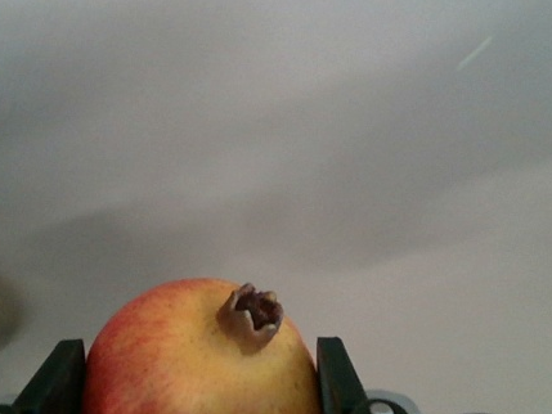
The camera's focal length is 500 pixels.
pixel (533, 133) z distance from camera (cm) = 26.4
distant one of the pomegranate located at (200, 385), pixel (67, 289) = pixel (67, 289)
pixel (306, 243) z-depth (cm) = 28.1
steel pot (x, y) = steel pot not found
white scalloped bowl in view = N
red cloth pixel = not in the image
